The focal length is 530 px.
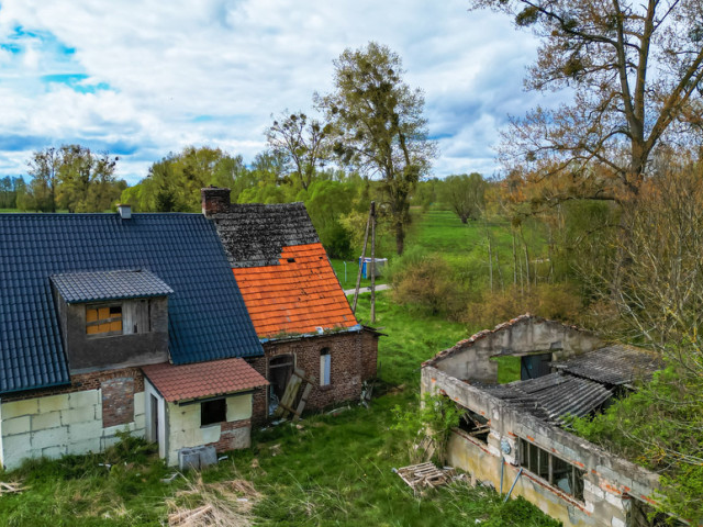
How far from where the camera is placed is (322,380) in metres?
16.9

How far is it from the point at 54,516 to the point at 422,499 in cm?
740

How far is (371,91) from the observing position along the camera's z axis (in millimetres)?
34124

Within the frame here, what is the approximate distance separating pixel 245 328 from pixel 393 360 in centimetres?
809

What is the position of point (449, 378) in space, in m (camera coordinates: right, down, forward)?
(2.41, 2.82, 13.07)

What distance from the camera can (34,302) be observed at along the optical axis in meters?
13.7

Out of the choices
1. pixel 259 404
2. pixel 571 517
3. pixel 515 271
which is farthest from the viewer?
pixel 515 271

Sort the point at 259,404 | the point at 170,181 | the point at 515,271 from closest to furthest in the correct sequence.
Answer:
the point at 259,404 → the point at 515,271 → the point at 170,181

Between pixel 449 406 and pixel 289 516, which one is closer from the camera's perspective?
pixel 289 516

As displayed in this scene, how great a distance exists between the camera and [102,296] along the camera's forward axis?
41.4 feet

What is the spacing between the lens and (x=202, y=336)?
49.1 feet

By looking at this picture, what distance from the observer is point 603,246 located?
22.8m

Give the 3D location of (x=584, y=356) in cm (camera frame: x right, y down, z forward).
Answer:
(715, 285, 1642)

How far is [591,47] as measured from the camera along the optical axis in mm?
19670

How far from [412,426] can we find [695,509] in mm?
6436

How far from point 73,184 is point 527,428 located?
189 ft

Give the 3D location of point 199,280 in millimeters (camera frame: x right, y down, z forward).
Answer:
(-4731, 529, 16414)

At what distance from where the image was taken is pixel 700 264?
9176 millimetres

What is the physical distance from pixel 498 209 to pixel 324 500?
1966cm

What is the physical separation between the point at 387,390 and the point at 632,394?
917 centimetres

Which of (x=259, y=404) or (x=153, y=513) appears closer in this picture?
(x=153, y=513)

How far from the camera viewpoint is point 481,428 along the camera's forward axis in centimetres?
1280

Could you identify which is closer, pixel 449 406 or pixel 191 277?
pixel 449 406
